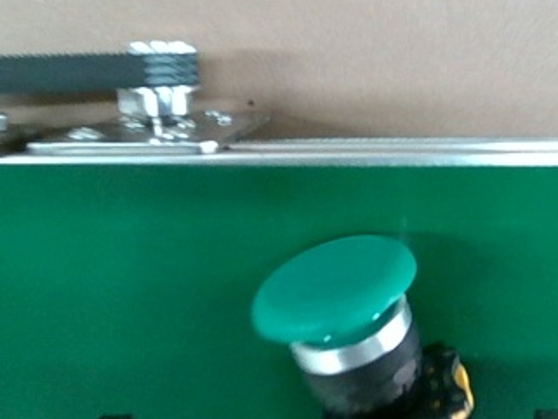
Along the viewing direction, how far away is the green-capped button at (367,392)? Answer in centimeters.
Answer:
~15.3 centimeters
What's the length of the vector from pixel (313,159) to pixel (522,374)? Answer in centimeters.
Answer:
~7.8 centimeters
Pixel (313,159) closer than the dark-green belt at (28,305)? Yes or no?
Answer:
yes
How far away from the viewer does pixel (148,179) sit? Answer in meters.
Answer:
~0.174 meters
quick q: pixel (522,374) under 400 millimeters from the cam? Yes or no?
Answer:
yes
